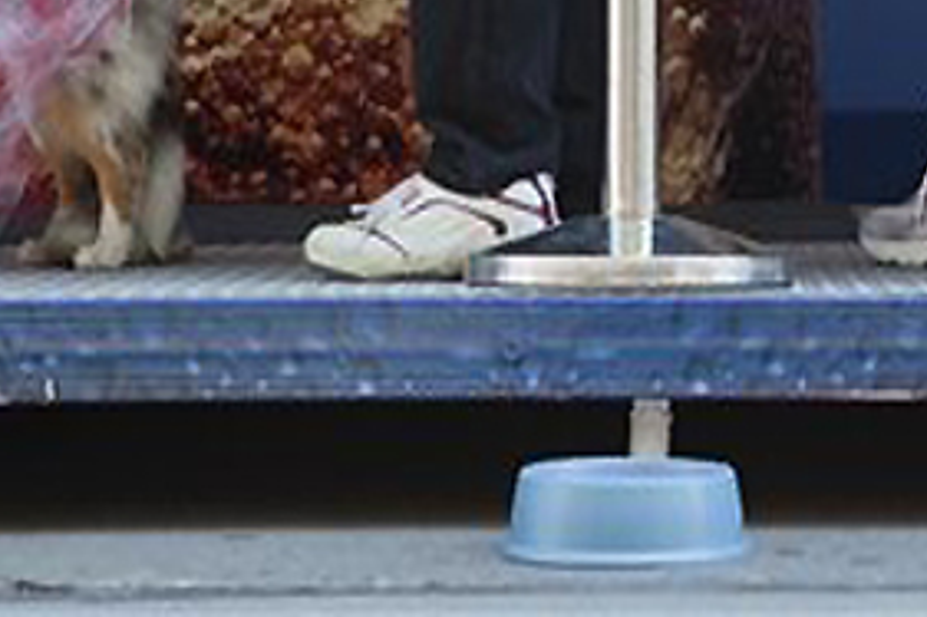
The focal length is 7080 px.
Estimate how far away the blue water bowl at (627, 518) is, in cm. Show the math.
Opposite edges: (510, 510), (743, 510)
True span ≈ 20.8 cm
Apparent span = 743 - 510 = 233 px
Depth = focal length * true span / apparent span = 7080 * 20.8 / 233 = 632.0 cm
